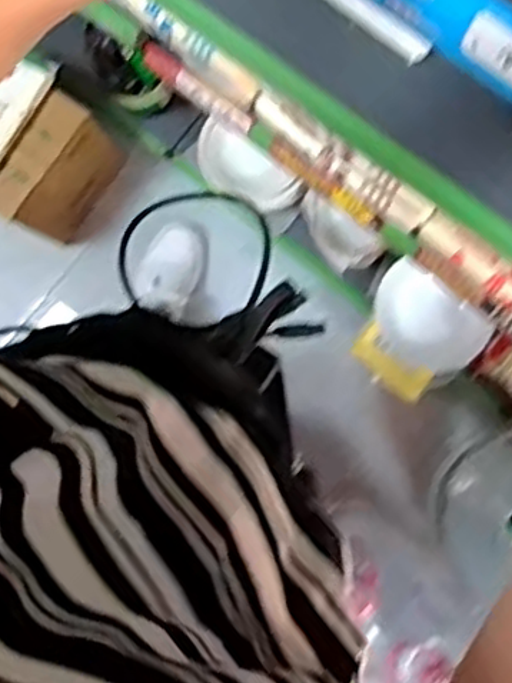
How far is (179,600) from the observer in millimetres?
402

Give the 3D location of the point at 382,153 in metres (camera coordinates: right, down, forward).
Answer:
(0.128, -0.190, 0.780)

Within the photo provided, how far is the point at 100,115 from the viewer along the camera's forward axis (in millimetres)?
1276

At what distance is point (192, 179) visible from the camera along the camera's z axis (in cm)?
137.2

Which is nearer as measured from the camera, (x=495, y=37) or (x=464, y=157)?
(x=495, y=37)

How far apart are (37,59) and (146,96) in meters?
0.175

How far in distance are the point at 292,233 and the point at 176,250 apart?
0.212 meters

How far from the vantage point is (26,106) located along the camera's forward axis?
1201 mm

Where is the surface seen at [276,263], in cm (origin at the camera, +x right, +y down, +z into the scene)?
(3.5, -13.3, 130.9)

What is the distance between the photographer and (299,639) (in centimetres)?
46.7

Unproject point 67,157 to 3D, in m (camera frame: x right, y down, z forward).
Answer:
(-0.297, -0.295, 1.255)

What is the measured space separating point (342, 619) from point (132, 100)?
38.30 inches

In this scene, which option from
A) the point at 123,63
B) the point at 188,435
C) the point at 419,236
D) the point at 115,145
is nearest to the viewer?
the point at 188,435

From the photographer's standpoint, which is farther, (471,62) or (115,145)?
(115,145)

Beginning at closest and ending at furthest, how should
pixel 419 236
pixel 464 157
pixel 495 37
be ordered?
pixel 495 37 < pixel 464 157 < pixel 419 236

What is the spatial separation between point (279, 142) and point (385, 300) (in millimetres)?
338

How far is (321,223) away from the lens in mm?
1195

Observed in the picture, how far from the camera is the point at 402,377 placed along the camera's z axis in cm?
123.0

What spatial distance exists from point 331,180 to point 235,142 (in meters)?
0.349

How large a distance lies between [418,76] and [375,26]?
0.196 ft

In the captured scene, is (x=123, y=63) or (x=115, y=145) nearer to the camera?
(x=123, y=63)

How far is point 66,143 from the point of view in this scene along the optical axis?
3.997 feet

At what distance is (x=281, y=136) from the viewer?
97.9cm
